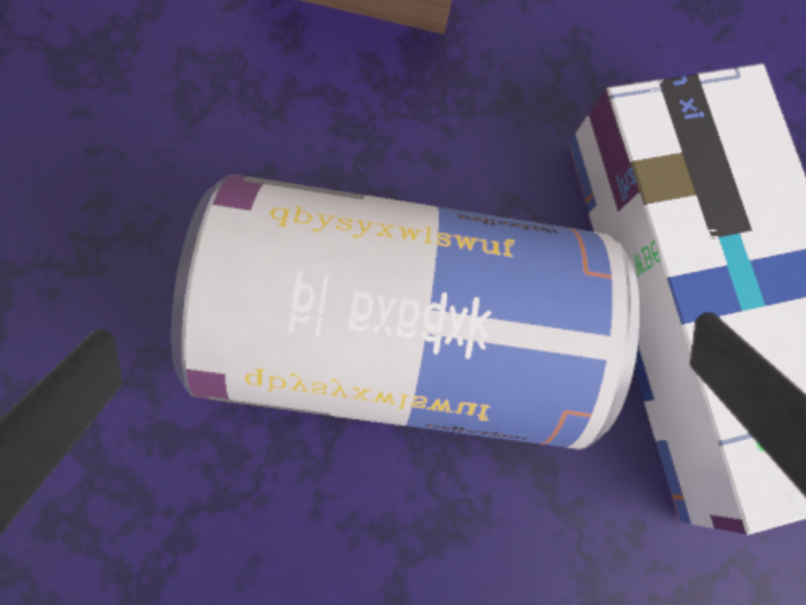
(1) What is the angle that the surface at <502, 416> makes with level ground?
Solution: 59°.
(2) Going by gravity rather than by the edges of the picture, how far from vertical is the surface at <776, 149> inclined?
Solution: 90°.
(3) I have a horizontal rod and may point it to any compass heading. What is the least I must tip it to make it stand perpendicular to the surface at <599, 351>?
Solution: 74°.
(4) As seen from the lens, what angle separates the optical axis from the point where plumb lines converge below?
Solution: 13°.
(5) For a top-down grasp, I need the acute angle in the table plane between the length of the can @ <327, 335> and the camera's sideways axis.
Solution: 8°.
